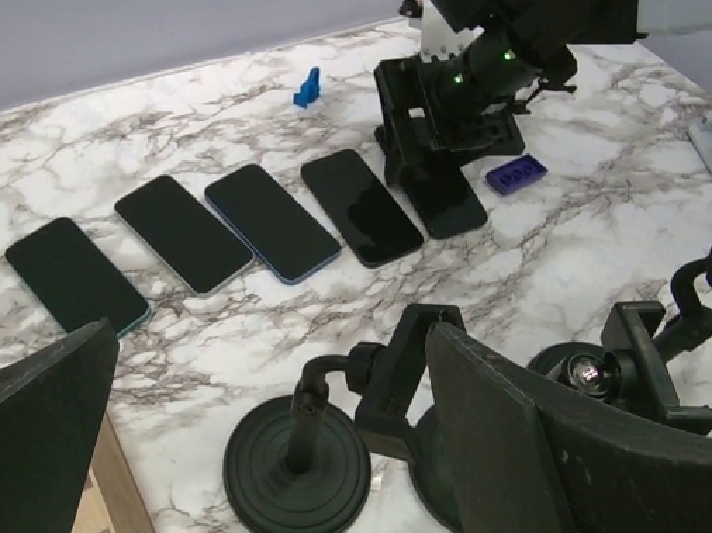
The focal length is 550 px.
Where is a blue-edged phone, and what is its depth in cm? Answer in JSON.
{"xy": [69, 274], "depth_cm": 50.5}
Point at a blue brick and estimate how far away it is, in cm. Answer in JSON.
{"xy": [519, 173], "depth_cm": 60.9}
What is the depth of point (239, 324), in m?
0.49
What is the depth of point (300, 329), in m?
0.49
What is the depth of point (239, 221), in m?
0.55
